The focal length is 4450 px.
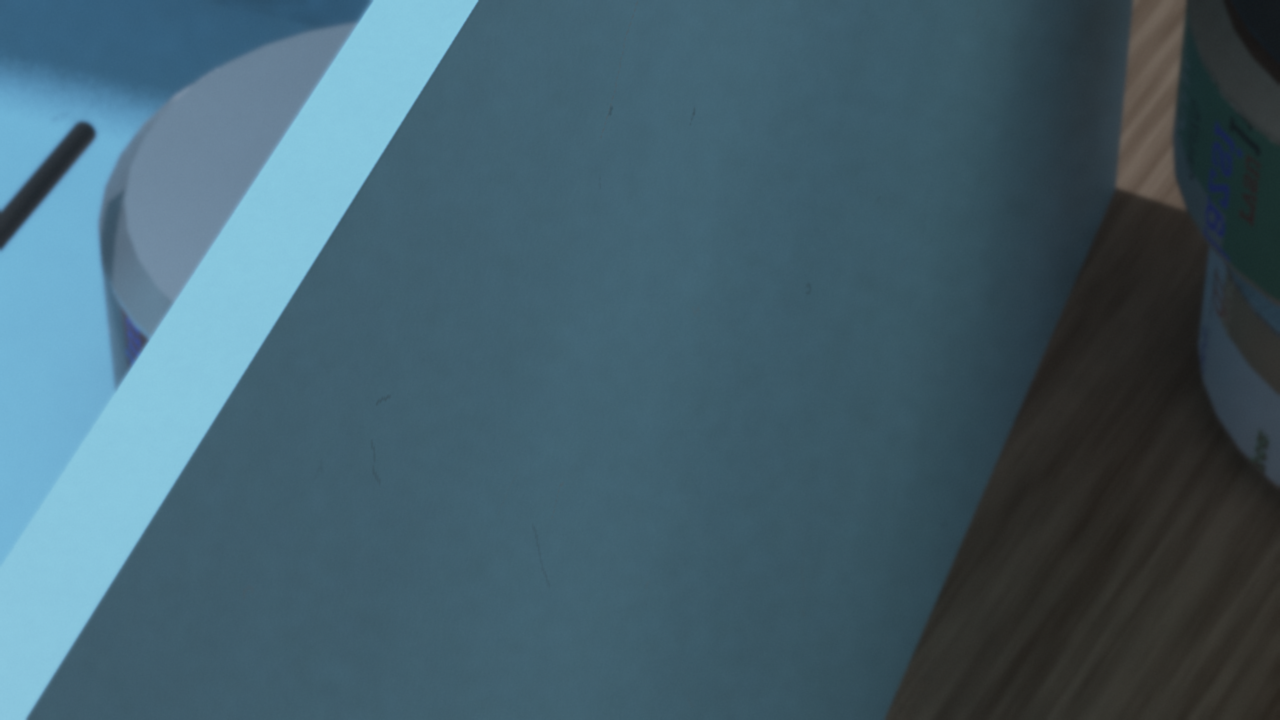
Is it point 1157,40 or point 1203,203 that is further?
point 1157,40

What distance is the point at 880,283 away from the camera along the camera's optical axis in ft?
1.744

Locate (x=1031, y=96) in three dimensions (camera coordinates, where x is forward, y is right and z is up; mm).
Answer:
(597, 52, 35)

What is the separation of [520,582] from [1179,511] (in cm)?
23.6

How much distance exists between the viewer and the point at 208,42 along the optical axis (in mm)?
703

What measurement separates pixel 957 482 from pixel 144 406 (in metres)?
0.300

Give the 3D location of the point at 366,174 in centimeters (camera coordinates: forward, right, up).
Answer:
(34.1, -2.1, 1.4)

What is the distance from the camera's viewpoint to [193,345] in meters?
0.327

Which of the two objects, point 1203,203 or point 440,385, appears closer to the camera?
point 440,385

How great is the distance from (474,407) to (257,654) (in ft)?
0.153

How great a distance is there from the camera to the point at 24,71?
0.698 metres

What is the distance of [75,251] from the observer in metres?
0.666

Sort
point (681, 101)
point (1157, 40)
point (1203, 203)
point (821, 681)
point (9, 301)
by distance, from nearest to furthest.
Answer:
point (681, 101), point (821, 681), point (1203, 203), point (9, 301), point (1157, 40)

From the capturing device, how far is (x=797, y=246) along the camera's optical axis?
48.5cm

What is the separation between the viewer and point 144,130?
63.5cm

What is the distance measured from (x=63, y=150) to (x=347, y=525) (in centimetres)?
26.5

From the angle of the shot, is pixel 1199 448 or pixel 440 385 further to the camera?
pixel 1199 448

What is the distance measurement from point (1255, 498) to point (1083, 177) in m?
0.055

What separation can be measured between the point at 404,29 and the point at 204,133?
28.0 centimetres

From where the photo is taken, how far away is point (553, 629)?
0.425 meters

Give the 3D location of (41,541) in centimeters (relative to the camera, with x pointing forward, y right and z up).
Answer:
(31.2, -4.2, -1.3)

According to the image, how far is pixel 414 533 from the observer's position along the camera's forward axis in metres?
0.374

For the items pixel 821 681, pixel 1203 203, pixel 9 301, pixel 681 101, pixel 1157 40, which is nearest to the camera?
pixel 681 101
